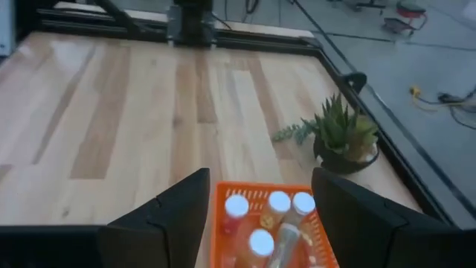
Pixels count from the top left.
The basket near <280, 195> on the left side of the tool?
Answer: No
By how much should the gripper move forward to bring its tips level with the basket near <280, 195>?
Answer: 0.150 metres
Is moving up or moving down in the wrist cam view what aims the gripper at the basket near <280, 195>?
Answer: Down
